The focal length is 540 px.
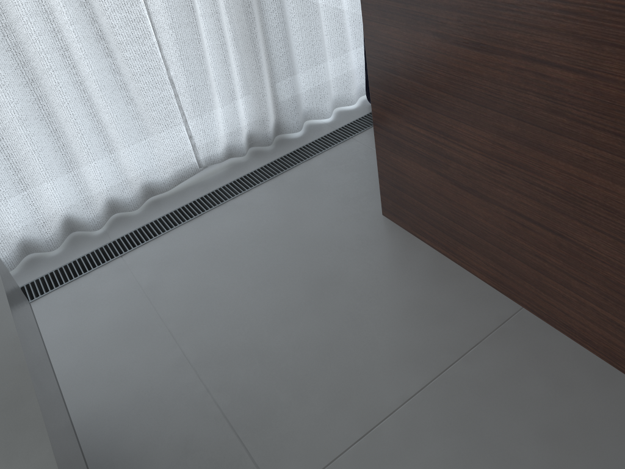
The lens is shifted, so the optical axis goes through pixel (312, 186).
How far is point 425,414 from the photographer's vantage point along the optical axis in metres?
1.26

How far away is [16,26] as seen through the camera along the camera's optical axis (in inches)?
64.8

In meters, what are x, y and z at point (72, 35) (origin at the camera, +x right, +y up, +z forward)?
(-0.79, 0.50, 1.78)

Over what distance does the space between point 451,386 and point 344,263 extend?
1.72 feet

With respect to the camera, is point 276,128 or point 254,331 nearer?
point 254,331

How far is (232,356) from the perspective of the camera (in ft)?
4.87

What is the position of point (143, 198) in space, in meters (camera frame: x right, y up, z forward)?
(-0.67, -0.05, 2.14)

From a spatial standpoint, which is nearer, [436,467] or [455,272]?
[436,467]

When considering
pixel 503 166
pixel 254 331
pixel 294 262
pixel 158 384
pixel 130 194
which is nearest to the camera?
pixel 503 166

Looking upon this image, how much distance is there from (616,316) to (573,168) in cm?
37

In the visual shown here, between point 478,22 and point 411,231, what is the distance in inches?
31.2

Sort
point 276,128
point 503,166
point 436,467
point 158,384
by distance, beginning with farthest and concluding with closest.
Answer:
point 276,128, point 158,384, point 503,166, point 436,467

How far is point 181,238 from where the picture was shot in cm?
195

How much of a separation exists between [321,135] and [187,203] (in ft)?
2.19

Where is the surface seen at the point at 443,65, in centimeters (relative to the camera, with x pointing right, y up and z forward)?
(32, 29, 131)

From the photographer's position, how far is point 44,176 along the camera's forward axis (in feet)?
6.28

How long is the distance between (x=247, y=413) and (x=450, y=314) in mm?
599

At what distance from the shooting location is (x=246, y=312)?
1609mm

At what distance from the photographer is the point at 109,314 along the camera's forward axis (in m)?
1.69

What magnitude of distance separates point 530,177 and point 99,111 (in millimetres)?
1434

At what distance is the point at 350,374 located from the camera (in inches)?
54.4

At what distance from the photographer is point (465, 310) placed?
149 cm

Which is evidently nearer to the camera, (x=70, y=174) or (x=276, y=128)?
(x=70, y=174)
